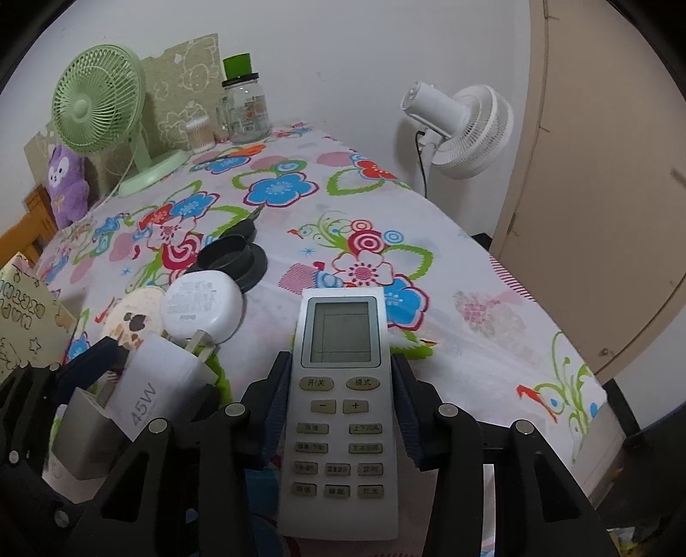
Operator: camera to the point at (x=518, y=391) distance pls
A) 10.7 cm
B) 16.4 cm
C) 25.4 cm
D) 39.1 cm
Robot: A)
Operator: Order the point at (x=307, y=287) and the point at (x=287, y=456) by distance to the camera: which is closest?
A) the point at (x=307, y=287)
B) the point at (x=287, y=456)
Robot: B)
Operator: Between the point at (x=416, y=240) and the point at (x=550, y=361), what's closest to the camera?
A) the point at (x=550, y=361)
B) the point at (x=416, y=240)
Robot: A)
